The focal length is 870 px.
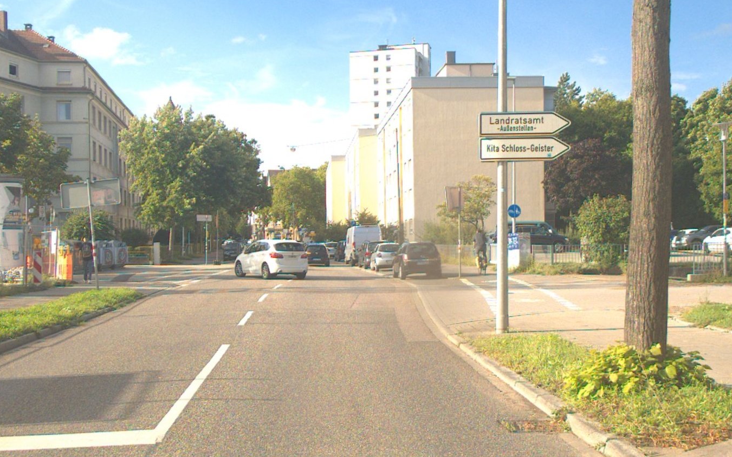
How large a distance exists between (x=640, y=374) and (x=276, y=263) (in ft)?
91.5

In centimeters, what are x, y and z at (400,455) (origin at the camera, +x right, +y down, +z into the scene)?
(26, 161, 649)

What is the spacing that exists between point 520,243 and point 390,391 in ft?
93.9

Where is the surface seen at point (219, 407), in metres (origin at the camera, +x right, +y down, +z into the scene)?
(-1.38, 1.62, 8.19)

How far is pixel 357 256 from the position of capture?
57.2 metres

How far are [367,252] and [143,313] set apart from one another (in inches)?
1278

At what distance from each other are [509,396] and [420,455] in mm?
2779

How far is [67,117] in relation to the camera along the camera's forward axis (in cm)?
7773

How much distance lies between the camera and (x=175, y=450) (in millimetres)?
6500

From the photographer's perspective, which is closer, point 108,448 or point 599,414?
point 108,448

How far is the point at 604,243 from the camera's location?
35.0 m

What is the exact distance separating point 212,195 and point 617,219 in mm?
36584

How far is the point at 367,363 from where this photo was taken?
444 inches

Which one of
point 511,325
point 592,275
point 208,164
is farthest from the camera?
point 208,164

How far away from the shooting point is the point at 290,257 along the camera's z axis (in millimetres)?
35221

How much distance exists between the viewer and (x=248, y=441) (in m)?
6.84

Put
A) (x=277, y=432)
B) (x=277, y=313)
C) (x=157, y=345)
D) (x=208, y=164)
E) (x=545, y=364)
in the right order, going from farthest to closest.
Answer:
(x=208, y=164)
(x=277, y=313)
(x=157, y=345)
(x=545, y=364)
(x=277, y=432)

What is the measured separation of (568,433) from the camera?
7357 mm

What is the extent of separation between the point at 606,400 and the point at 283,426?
281 centimetres

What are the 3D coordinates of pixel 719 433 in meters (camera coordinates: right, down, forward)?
(2.60, 1.44, 6.51)

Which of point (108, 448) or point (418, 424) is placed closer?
point (108, 448)

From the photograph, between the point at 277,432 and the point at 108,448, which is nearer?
the point at 108,448

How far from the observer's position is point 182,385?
9.49 metres
